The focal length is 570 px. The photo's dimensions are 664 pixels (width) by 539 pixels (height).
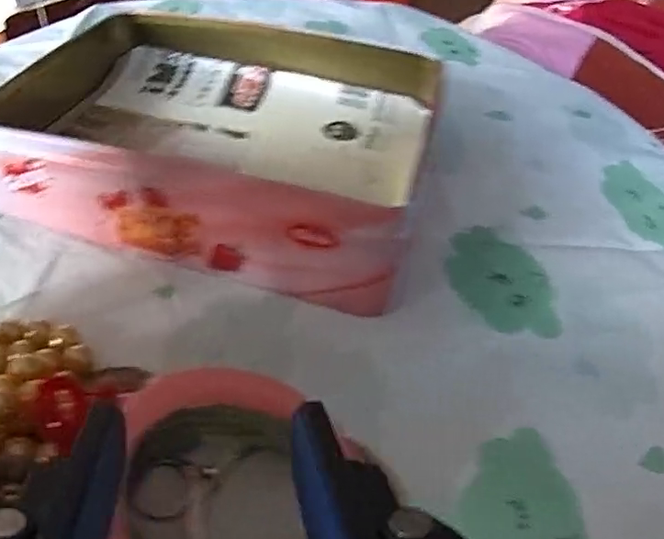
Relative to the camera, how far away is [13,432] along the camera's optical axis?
0.435ft

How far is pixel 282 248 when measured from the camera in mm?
194

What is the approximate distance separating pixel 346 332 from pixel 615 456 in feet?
0.356

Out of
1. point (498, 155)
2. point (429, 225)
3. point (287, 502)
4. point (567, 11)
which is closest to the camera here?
point (287, 502)

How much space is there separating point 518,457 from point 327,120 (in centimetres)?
20.1

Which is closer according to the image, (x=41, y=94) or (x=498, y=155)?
(x=41, y=94)

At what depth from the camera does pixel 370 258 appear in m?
0.186

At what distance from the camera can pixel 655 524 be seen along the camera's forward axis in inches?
5.98

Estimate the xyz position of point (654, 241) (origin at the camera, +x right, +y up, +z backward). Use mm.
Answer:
(166, 14, -252)

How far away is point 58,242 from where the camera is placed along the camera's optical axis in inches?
8.42

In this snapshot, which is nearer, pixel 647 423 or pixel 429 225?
pixel 647 423

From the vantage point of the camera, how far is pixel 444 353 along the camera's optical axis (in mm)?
197

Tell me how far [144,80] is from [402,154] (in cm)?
15.9

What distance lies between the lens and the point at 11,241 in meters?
0.212

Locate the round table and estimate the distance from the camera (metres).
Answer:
(632, 384), 0.193 metres

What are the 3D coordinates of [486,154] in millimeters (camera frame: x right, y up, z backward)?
(85, 61, -294)

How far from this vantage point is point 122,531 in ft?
0.376

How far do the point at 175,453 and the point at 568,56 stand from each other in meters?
0.567
